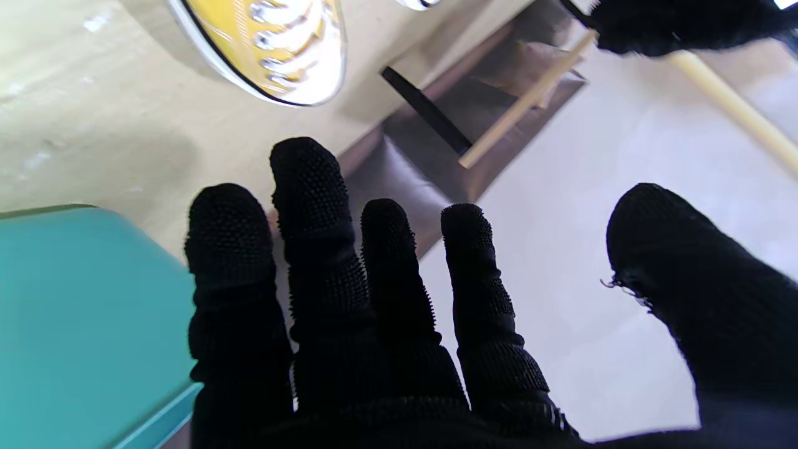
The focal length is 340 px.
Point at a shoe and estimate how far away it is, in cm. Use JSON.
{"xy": [270, 42], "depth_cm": 17.6}
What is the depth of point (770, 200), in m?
0.654
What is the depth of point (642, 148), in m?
0.647
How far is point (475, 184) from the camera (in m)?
0.588
